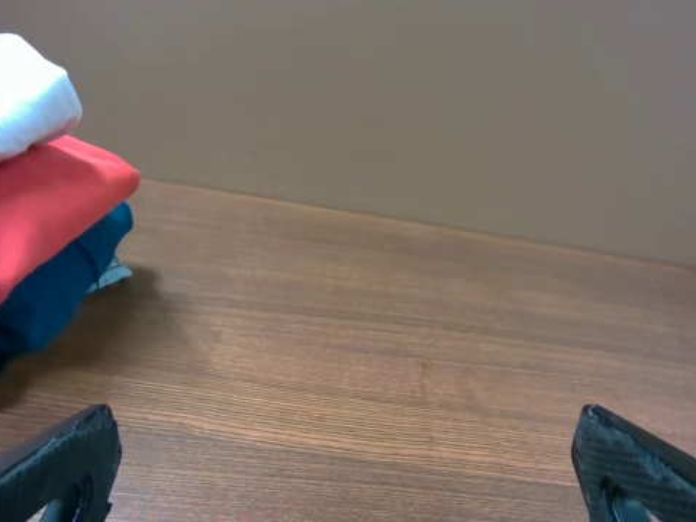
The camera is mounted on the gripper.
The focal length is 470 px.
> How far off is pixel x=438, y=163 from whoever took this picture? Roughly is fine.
0.59 meters
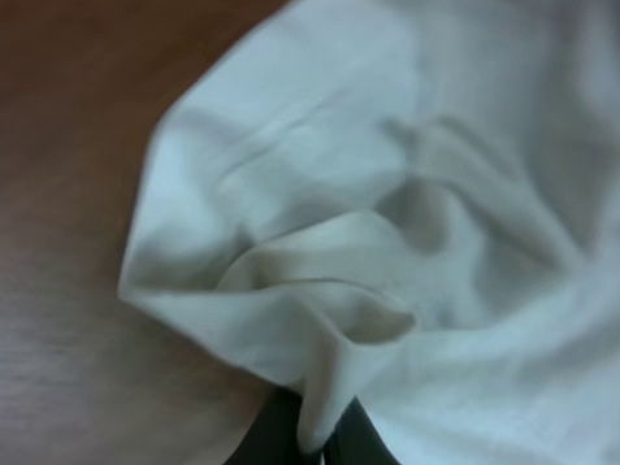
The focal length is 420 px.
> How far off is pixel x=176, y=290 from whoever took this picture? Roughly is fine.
0.09 meters
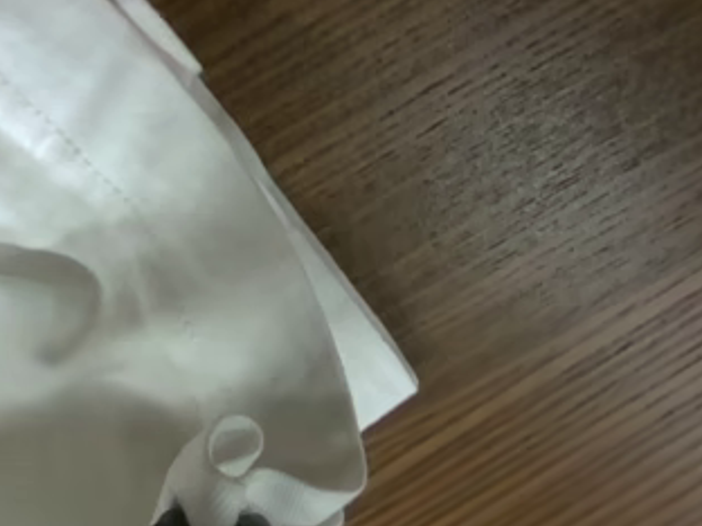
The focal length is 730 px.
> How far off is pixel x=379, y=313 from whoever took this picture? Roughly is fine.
0.17 meters
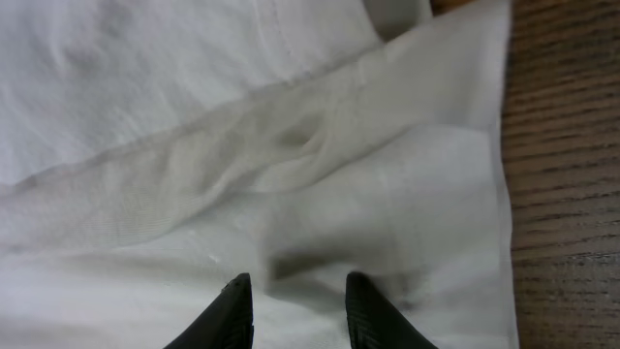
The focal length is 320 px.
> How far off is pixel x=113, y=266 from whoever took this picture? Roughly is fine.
0.13 meters
